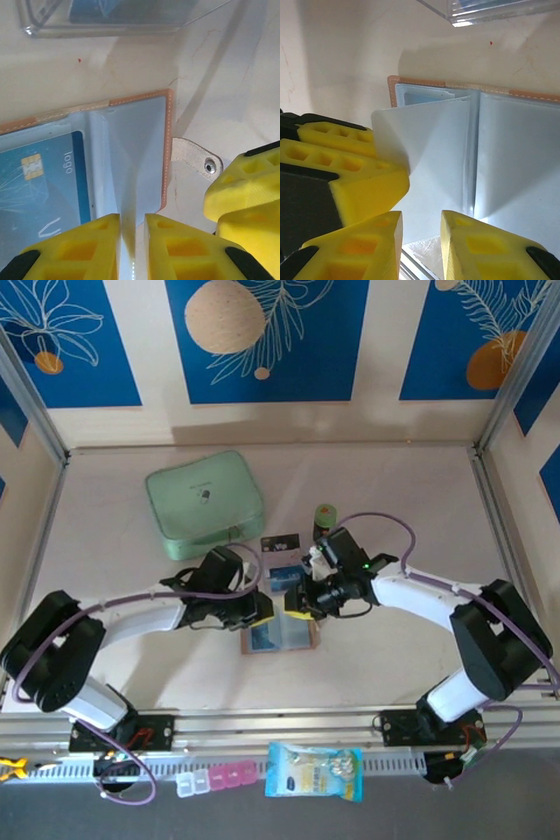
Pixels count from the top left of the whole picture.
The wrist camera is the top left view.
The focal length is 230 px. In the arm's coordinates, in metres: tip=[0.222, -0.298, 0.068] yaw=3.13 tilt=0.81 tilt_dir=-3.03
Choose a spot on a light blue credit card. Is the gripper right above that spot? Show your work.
Light blue credit card: at (17, 186)
Going straight down, the gripper lands at: (74, 186)
Gap right in the image ≈ -0.027 m
Gap up in the image ≈ 0.012 m
Image right, in the arm's axes = (cos(yaw), sin(yaw)) = (cos(3.13), sin(3.13)) = (-1.000, 0.012)
Image up, in the arm's axes = (-sin(yaw), cos(yaw)) = (-0.012, -1.000)
Move = gap right × image right + gap up × image up = -0.027 × (-1.000, 0.012) + 0.012 × (-0.012, -1.000) = (0.027, -0.012) m
Goal = tip + move = (0.222, -0.298) + (0.027, -0.012) = (0.249, -0.310) m
Length of the move = √(0.027² + (-0.012)²) = 0.030 m
Lined up (within 0.02 m)? 0.030 ≥ 0.02, so no
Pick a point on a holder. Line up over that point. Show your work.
Holder: at (59, 113)
Going straight down, the gripper lands at: (74, 186)
Gap right in the image ≈ 0.001 m
Gap up in the image ≈ 0.038 m
Image right, in the arm's axes = (cos(yaw), sin(yaw)) = (cos(3.13), sin(3.13)) = (-1.000, 0.012)
Image up, in the arm's axes = (-sin(yaw), cos(yaw)) = (-0.012, -1.000)
Move = gap right × image right + gap up × image up = 0.001 × (-1.000, 0.012) + 0.038 × (-0.012, -1.000) = (-0.001, -0.038) m
Goal = tip + move = (0.222, -0.298) + (-0.001, -0.038) = (0.221, -0.336) m
Length of the move = √((-0.001)² + (-0.038)²) = 0.038 m
Lined up to begin with (within 0.02 m)? 0.038 ≥ 0.02, so no
